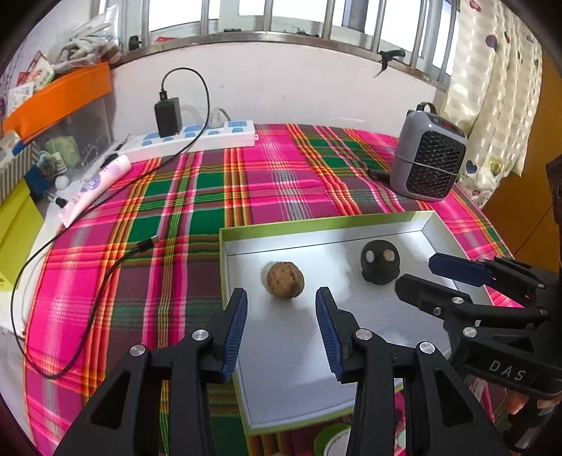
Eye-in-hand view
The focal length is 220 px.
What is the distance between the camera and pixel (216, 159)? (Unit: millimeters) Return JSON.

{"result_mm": 305}

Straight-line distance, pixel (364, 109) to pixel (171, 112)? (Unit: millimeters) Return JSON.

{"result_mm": 474}

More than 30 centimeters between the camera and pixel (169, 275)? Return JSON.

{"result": false}

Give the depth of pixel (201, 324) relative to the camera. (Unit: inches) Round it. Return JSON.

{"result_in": 6}

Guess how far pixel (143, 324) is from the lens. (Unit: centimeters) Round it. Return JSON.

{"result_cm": 14}

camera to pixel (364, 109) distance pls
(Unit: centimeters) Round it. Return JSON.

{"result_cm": 48}

